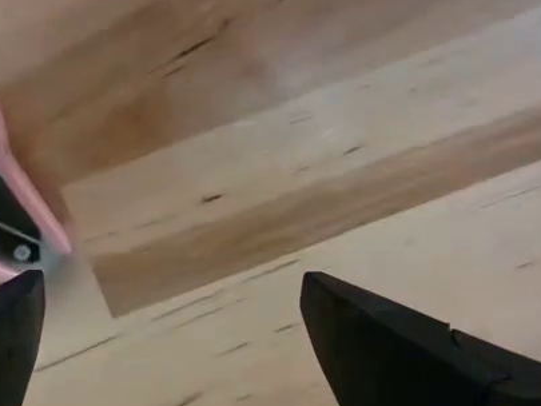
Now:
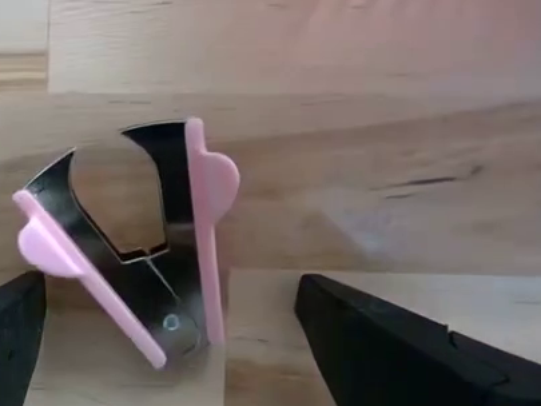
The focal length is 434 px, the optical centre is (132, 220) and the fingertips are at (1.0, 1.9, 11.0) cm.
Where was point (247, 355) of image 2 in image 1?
[104, 251]
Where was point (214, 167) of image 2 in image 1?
out of view
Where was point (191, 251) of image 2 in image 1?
[8, 190]
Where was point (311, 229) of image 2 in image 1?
[113, 128]
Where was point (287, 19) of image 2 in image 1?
out of view
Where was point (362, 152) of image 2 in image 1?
[128, 45]
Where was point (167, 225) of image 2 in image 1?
out of view
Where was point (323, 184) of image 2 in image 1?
[108, 86]
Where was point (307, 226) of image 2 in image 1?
[109, 127]
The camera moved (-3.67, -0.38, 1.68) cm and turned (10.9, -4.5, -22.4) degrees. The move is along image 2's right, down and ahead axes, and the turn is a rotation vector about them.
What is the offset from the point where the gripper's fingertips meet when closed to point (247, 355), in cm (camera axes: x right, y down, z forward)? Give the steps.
Match in image 1: (104, 251)
Lens distortion: small
Without the rotation = (104, 251) rotated by (-10.9, 4.5, 22.4) degrees = (111, 327)
Disparity in x = 111 - 247 = -136 px
Pixels from centre = 111 - 132 = -21 px
Depth = (focal length · move right - pixels from centre · move ahead) / disparity = (434 · (-3.67) - (-21) · 1.68) / (-136) = (-1592.78 - (-35.28)) / (-136) = -1557.5 / (-136) = 11.5 cm
Right of the camera = (x - centre x) · depth / focal length = (247 - 132) · 11.5 / 434 = 3.0 cm
Down from the camera = (y - centre y) · depth / focal length = (355 - 220) · 11.5 / 434 = 3.6 cm
Offset = (right, down, depth) - fingertips = (3.0, 3.6, 11.5) - (1.0, 1.9, 11.0) = (2.0, 1.7, 0.5) cm
Would the fingertips close on that exact spot? maybe
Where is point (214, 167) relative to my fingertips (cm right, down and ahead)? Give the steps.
Match in image 1: out of view, so can't triangulate
Estimated depth ≈ 9.6 cm
Right of the camera = (x - centre x) · depth / focal length = (214 - 132) · 9.6 / 434 = 1.8 cm
Down from the camera = (y - centre y) · depth / focal length = (167 - 220) · 9.6 / 434 = -1.2 cm
Offset = (right, down, depth) - fingertips = (1.8, -1.2, 9.6) - (1.0, 1.9, 11.0) = (0.8, -3.1, -1.4) cm
Would the fingertips close on that exact spot? no
